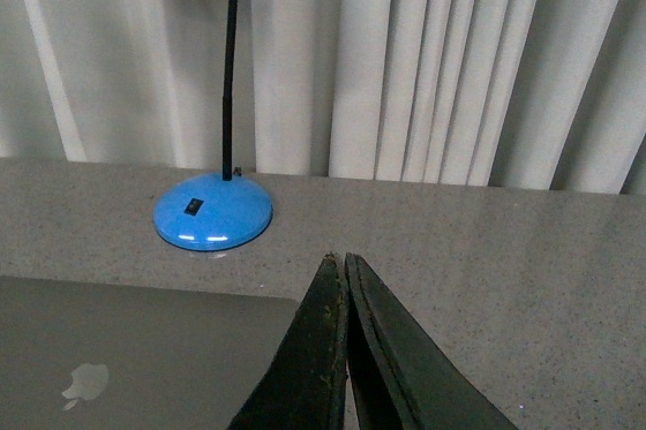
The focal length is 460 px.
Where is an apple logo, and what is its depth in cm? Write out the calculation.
Location: (90, 377)
Edges: (69, 386), (105, 386)
Size in pixels = 105 − 69 = 36 px
True size ≈ 2.8 cm
Distance from the camera = focal length × true size ÷ size in pixels = 460 × 2.8 ÷ 36 = 35.8 cm
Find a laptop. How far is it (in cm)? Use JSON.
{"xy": [34, 355], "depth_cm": 37.3}
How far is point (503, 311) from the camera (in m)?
0.43
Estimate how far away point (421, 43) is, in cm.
52.3
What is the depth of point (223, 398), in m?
0.34
